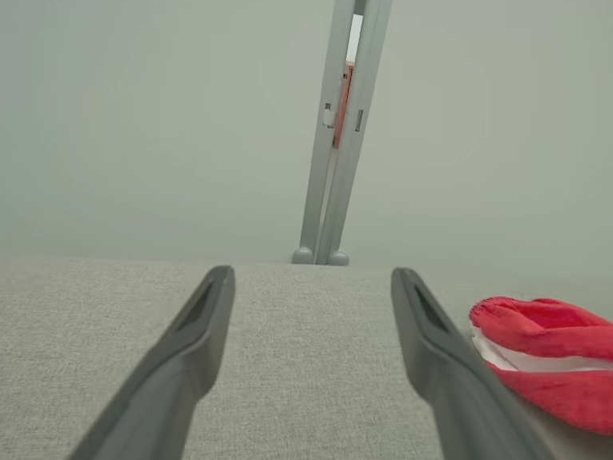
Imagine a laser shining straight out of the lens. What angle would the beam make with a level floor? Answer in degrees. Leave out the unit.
24

